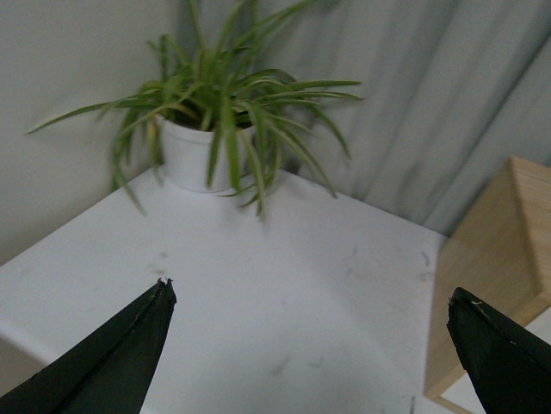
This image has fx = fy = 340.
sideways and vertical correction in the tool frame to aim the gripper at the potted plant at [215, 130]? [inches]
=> left 3.4 inches, then down 2.5 inches
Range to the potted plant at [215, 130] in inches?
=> 17.9 inches
